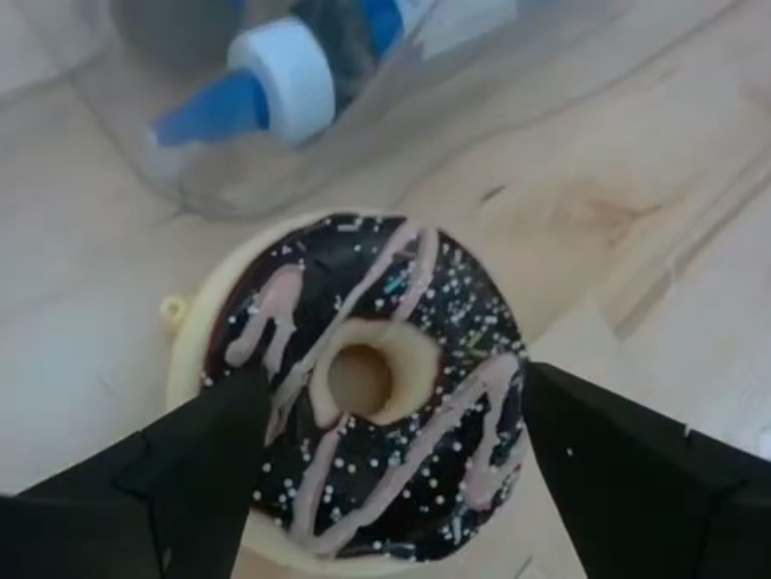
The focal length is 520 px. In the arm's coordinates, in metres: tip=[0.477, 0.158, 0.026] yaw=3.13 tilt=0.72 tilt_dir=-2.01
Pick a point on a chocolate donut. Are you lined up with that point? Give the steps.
Chocolate donut: pixel (368, 378)
Going straight down, the gripper lands at: (391, 389)
Gap right in the image ≈ -0.005 m
Gap up in the image ≈ 0.003 m
Image right, in the arm's axes = (cos(yaw), sin(yaw)) = (cos(3.13), sin(3.13)) = (-1.000, 0.012)
Image up, in the arm's axes = (-sin(yaw), cos(yaw)) = (-0.012, -1.000)
Move = gap right × image right + gap up × image up = -0.005 × (-1.000, 0.012) + 0.003 × (-0.012, -1.000) = (0.005, -0.003) m
Target = tip + move = (0.477, 0.158) + (0.005, -0.003) = (0.482, 0.155) m
Distance to move = √(0.005² + (-0.003)²) = 0.006 m
Lined up (within 0.02 m)? 0.006 < 0.02, so yes
